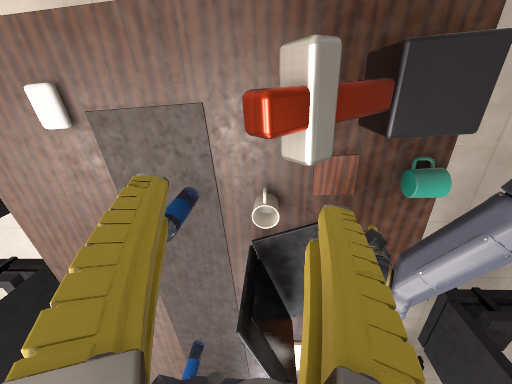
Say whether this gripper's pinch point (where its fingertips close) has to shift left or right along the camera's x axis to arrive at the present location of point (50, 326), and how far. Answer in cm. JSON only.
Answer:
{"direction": "left", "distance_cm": 4.0}

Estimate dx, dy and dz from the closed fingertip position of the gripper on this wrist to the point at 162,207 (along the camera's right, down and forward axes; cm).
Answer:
(-3.9, -1.1, -3.9)

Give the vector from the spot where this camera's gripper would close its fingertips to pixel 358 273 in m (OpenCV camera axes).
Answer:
(0.051, 0.015, -0.059)

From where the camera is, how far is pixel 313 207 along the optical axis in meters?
0.75

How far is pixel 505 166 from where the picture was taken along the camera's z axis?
1.39 meters

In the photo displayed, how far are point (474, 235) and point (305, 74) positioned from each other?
0.32 m

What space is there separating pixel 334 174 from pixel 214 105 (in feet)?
1.42

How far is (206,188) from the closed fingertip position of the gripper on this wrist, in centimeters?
61.7

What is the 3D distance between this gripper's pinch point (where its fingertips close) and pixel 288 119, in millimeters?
129

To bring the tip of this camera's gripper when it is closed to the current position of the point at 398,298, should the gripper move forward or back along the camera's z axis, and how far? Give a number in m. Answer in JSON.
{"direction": "forward", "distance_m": 0.209}

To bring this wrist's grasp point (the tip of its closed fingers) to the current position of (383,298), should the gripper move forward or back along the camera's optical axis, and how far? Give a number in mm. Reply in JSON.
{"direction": "back", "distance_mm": 69}

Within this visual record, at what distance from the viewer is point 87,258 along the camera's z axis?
0.07 meters

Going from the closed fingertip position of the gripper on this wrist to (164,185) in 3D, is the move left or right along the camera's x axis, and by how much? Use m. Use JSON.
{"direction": "left", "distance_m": 0.045}

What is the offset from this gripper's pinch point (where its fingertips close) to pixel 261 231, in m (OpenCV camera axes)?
(0.030, 0.136, 0.669)

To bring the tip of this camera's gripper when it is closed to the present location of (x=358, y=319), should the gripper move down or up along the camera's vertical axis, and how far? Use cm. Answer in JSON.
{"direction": "down", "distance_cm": 2.3}

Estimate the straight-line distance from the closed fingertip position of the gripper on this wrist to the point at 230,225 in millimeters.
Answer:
683

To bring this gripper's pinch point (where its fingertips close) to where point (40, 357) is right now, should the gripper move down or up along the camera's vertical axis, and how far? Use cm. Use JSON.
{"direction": "down", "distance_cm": 1.7}

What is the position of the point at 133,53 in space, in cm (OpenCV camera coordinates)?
(-33.8, -38.2, 57.5)

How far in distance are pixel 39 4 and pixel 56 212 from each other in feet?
4.15

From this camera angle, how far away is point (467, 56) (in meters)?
0.33
